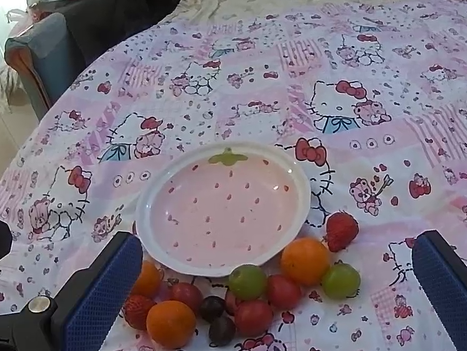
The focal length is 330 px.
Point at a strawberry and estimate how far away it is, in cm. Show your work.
Location: (342, 227)
Opposite edges: (327, 219), (350, 243)
Size in the image = √((350 − 327)² + (243 − 219)²) = 33 px
True size ≈ 3.2 cm
Depth = focal length × true size / size in the image = 330 × 3.2 / 33 = 32.0 cm
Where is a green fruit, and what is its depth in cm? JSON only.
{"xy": [247, 283], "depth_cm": 25.4}
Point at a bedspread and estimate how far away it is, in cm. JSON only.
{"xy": [422, 114], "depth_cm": 42.6}
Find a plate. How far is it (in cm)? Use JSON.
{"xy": [226, 205], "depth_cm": 38.1}
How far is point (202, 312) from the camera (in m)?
0.254
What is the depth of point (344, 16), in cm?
81.5
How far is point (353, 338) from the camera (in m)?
0.220
